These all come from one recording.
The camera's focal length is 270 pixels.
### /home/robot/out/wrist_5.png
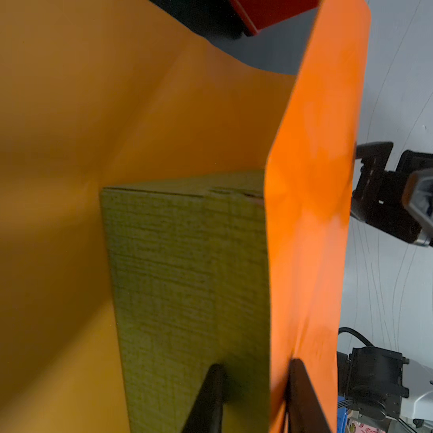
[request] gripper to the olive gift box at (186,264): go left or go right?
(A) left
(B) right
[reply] (A) left
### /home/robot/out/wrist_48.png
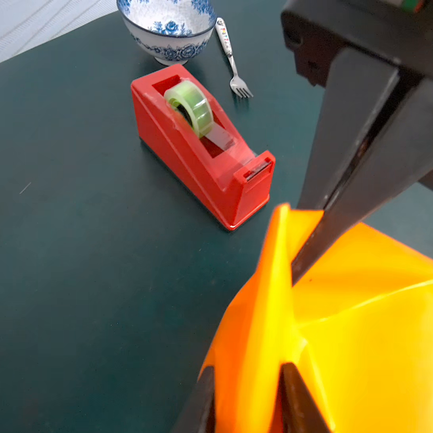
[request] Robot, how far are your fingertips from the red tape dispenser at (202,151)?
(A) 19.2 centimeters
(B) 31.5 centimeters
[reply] (A) 19.2 centimeters
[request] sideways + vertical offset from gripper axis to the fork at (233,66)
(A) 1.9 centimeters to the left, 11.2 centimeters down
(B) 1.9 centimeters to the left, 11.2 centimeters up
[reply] (B) 1.9 centimeters to the left, 11.2 centimeters up
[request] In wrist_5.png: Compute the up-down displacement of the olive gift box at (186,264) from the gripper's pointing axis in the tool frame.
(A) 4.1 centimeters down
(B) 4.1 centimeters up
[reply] (B) 4.1 centimeters up
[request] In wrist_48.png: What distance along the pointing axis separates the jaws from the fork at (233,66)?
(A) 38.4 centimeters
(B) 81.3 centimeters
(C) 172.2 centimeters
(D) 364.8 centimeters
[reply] (A) 38.4 centimeters
